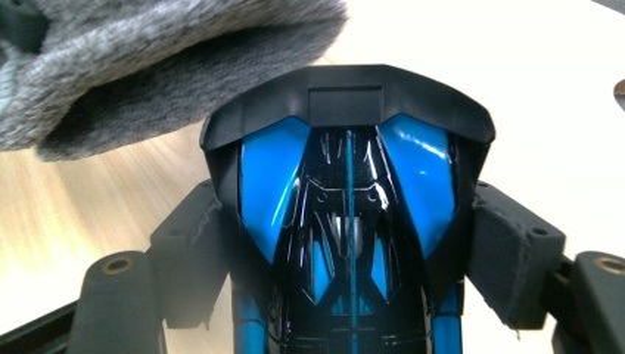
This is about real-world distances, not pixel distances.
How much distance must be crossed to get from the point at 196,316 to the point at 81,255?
0.16m

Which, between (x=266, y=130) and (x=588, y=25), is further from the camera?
(x=588, y=25)

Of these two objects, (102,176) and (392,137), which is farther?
(102,176)

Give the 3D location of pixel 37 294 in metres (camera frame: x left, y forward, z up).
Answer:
(0.153, 0.178, -0.066)

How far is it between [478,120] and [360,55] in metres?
0.21

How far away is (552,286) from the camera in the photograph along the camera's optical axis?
0.201 feet

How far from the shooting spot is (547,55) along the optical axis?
25.6 centimetres

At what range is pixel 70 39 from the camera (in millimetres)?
119

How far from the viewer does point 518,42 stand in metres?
0.26

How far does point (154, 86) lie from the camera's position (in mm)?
133

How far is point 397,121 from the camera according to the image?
7.3 centimetres

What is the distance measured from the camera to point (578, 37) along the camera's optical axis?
0.26 metres

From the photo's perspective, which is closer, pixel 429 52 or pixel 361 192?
pixel 361 192

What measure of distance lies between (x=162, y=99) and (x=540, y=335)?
0.21 meters

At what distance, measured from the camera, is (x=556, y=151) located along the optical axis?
0.691 ft

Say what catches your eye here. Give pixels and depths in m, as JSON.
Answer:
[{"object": "glossy black-and-blue toy car", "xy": [347, 193], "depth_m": 0.075}]

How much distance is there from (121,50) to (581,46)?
1.074 ft

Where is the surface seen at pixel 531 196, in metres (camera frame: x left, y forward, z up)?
(-0.135, 0.195, -0.013)
